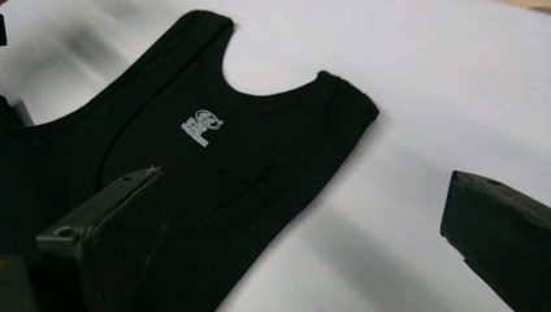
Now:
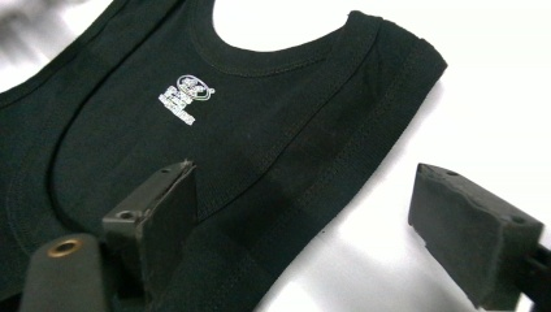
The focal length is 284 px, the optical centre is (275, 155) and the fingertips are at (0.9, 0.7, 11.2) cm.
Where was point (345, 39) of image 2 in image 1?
[315, 90]
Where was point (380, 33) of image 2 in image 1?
[337, 87]
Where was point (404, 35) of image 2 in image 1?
[353, 90]
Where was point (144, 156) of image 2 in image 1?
[170, 169]
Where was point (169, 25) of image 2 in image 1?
[189, 72]
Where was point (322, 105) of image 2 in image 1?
[297, 136]
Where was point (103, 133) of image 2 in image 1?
[138, 151]
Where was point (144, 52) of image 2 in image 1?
[171, 91]
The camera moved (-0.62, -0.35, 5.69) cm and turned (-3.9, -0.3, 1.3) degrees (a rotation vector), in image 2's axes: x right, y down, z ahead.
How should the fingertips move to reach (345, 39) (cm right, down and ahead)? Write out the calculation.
Match in image 1: (315, 90)
Lens distortion: small
Corrected for the turn = (315, 90) rotated by (3.9, 0.3, -1.3) degrees = (316, 68)
Parallax in x = 316 - 345 = -29 px
Pixels from centre = 316 - 275 = 41 px
Depth = (focal length * move right - pixels from centre * move ahead) / parallax = (284 * (-0.62) - 41 * 5.69) / (-29) = (-176.08 - 233.29) / (-29) = -409.37 / (-29) = 14.1 cm
Right of the camera = (x - centre x) * depth / focal length = (345 - 275) * 14.1 / 284 = 3.5 cm
Down from the camera = (y - centre y) * depth / focal length = (39 - 155) * 14.1 / 284 = -5.8 cm
Offset = (right, down, depth) - fingertips = (3.5, -5.8, 14.1) - (0.9, 0.7, 11.2) = (2.6, -6.5, 2.9) cm
Between the fingers? no
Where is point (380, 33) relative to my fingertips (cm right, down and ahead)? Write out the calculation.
Match in image 1: (337, 87)
Lens distortion: small
Corrected for the turn = (337, 87) rotated by (3.9, 0.3, -1.3) degrees = (338, 65)
Parallax in x = 338 - 380 = -42 px
Pixels from centre = 338 - 275 = 63 px
Depth = (focal length * move right - pixels from centre * move ahead) / parallax = (284 * (-0.62) - 63 * 5.69) / (-42) = (-176.08 - 358.47) / (-42) = -534.55 / (-42) = 12.7 cm
Right of the camera = (x - centre x) * depth / focal length = (380 - 275) * 12.7 / 284 = 4.7 cm
Down from the camera = (y - centre y) * depth / focal length = (33 - 155) * 12.7 / 284 = -5.5 cm
Offset = (right, down, depth) - fingertips = (4.7, -5.5, 12.7) - (0.9, 0.7, 11.2) = (3.8, -6.2, 1.5) cm
Between the fingers? no
